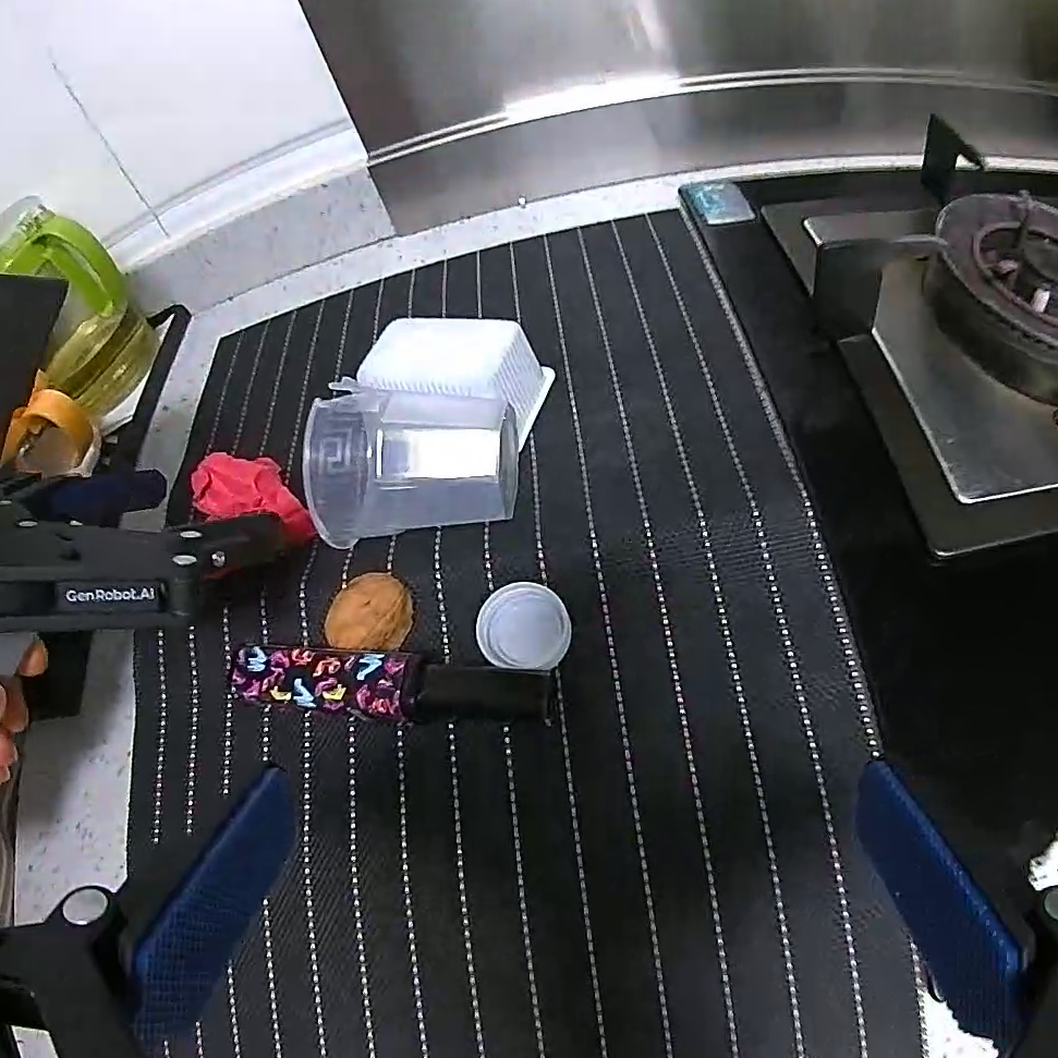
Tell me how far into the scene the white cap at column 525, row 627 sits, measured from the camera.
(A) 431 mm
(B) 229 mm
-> (B)
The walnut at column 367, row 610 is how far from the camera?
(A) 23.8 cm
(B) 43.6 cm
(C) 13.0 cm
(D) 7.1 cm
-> (A)
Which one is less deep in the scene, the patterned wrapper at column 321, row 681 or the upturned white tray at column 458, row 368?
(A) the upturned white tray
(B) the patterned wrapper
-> (B)
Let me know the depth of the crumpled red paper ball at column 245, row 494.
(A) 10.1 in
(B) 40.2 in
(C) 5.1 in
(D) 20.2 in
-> (A)
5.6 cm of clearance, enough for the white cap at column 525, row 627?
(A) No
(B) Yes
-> (B)
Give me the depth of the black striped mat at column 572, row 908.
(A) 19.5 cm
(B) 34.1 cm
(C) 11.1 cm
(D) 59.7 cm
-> (A)
